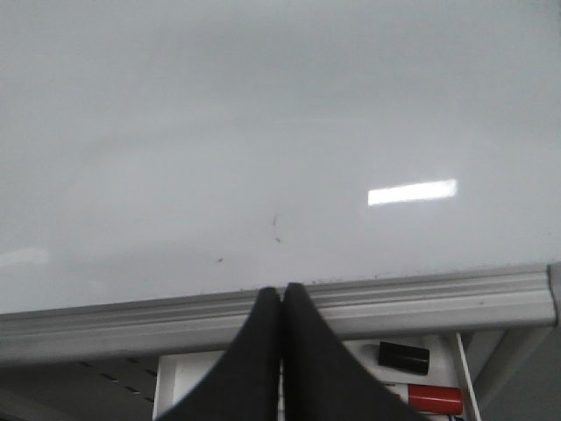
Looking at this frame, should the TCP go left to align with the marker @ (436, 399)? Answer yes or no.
No
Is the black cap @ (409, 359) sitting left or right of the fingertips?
Right
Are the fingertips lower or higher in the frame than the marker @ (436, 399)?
Higher
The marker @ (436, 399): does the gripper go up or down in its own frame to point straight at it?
Down
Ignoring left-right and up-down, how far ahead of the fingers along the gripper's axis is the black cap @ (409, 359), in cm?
About 12.9 centimeters
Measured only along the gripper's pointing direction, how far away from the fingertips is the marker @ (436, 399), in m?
About 0.108 meters
